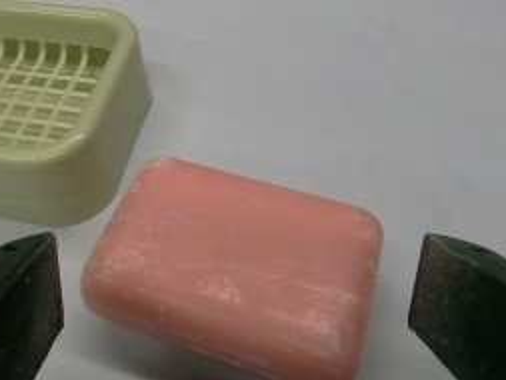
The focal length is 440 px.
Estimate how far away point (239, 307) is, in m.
0.110
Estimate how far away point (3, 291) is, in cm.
7.3
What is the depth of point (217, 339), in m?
0.110
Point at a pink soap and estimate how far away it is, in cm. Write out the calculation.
Location: (237, 271)
Edge pixels: (108, 225), (368, 312)
Apparent size = sqrt((368 - 108)**2 + (312 - 225)**2) = 274 px
True size ~ 7.4 cm
Distance = focal length * true size / apparent size = 440 * 7.4 / 274 = 11.9 cm
